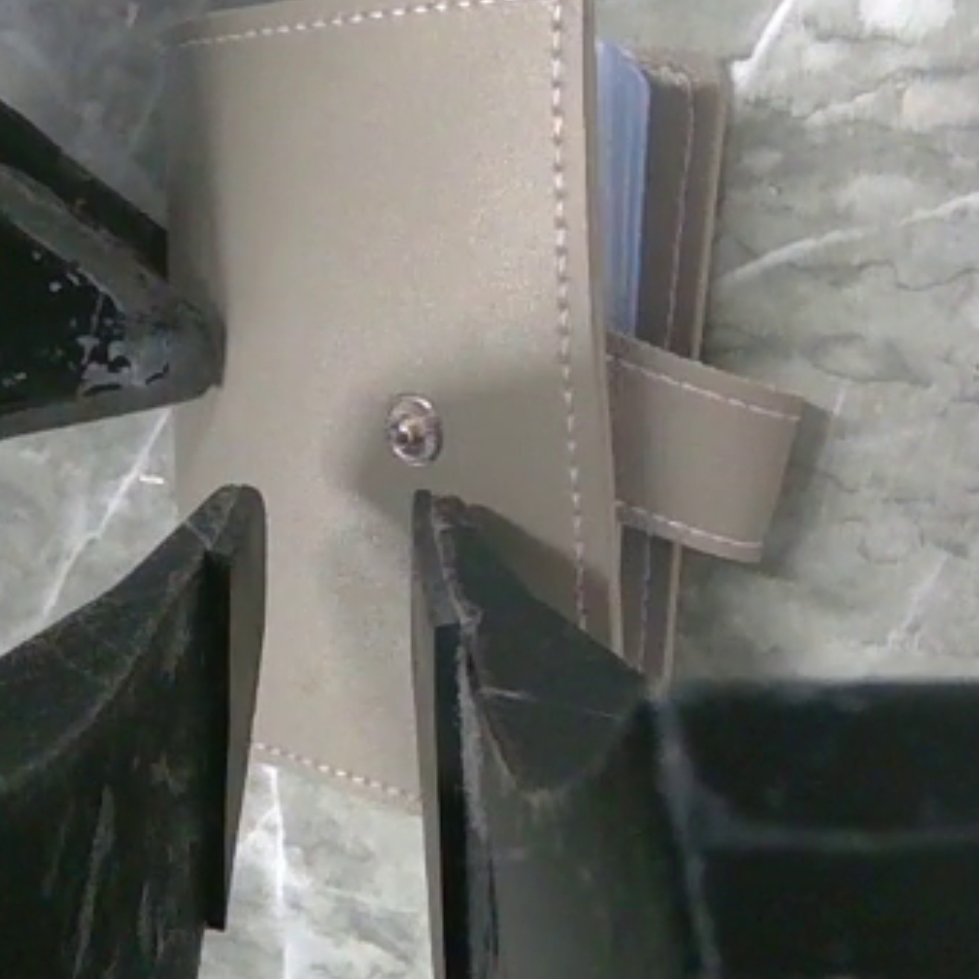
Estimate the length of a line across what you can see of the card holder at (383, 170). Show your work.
True span ≈ 7.6 cm
Opposite edges: (175, 441), (700, 320)
Apparent span = sqrt((700 - 175)^2 + (441 - 320)^2) = 539 px
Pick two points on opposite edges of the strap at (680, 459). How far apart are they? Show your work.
True span ≈ 2.1 cm
Opposite edges: (656, 533), (711, 367)
Apparent span = sqrt((711 - 656)^2 + (533 - 367)^2) = 175 px
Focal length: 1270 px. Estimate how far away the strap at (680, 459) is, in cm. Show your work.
Distance from the camera = focal length * true span / apparent span = 1270 * 2.1 / 175 = 15.2 cm
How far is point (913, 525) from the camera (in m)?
0.155
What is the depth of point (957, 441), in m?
0.151
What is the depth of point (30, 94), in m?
0.213
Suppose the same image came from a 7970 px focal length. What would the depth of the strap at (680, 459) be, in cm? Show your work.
Distance from the camera = focal length * true span / apparent span = 7970 * 2.1 / 175 = 95.6 cm
